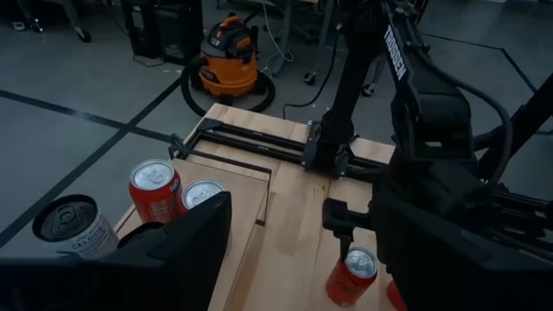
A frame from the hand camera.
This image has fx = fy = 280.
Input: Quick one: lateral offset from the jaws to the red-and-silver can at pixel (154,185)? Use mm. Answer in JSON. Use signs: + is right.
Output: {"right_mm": -163}
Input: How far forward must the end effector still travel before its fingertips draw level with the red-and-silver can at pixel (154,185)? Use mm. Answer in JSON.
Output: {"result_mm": 214}
